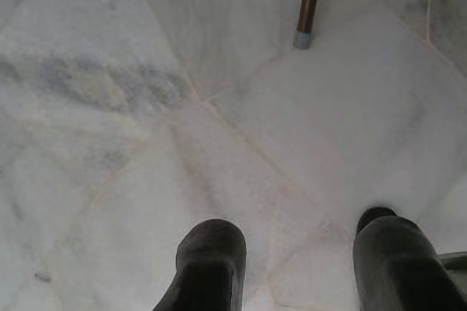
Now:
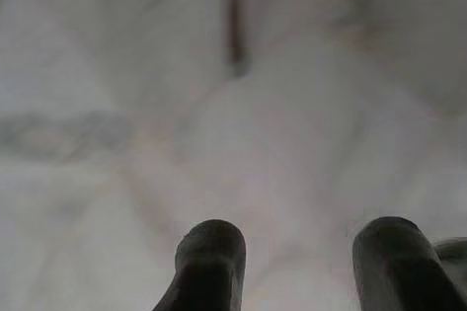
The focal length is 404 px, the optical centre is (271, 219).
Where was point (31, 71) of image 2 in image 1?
[86, 17]
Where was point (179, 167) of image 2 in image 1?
[230, 131]
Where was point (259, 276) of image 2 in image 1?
[295, 250]
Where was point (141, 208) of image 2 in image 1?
[186, 167]
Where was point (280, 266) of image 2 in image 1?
[318, 242]
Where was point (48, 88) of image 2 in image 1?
[102, 36]
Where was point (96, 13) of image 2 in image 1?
out of view
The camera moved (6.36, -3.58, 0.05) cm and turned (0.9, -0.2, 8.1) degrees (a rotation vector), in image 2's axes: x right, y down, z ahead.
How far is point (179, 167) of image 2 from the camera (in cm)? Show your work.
Same point in image 1: (230, 131)
Lens distortion: small
Without the rotation = (230, 131) rotated by (-0.9, 0.2, -8.1) degrees = (220, 144)
Parallax in x = 220 - 179 = 41 px
Pixels from centre = 220 - 271 = -51 px
Depth = (focal length · move right - pixels from centre · move ahead) / parallax = (404 · 6.36 - (-51) · 0.05) / 41 = (2569.44 - (-2.55)) / 41 = 2571.99 / 41 = 62.7 cm
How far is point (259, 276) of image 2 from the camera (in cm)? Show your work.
Same point in image 1: (295, 250)
Lens distortion: small
Without the rotation = (295, 250) rotated by (-0.9, 0.2, -8.1) degrees = (301, 253)
Parallax in x = 301 - 259 = 42 px
Pixels from centre = 301 - 271 = 30 px
Depth = (focal length · move right - pixels from centre · move ahead) / parallax = (404 · 6.36 - 30 · 0.05) / 42 = (2569.44 - 1.5) / 42 = 2567.94 / 42 = 61.1 cm
